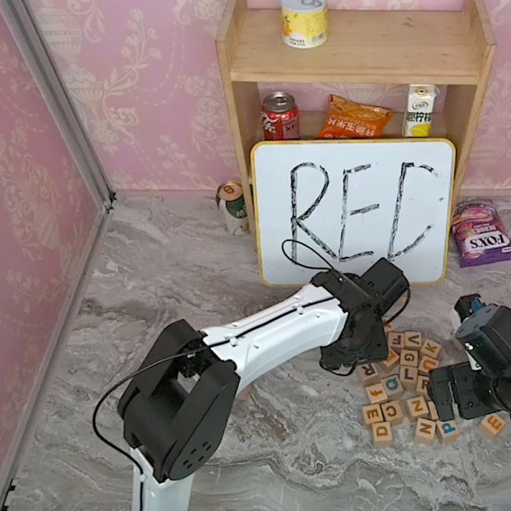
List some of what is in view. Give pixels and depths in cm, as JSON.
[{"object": "wooden shelf", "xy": [454, 49], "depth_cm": 84.2}, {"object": "small milk carton", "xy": [421, 100], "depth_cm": 89.6}, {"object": "orange snack bag", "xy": [343, 118], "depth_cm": 99.5}, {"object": "purple candy bag", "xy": [481, 236], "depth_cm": 110.8}, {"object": "red soda can", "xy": [279, 110], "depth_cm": 90.8}, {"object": "green white bottle", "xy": [231, 198], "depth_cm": 107.3}]
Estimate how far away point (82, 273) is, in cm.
115.0
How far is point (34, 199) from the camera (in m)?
0.996
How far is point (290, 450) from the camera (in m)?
0.869
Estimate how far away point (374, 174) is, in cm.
91.7
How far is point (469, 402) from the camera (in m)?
0.660
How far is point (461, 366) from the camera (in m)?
0.666
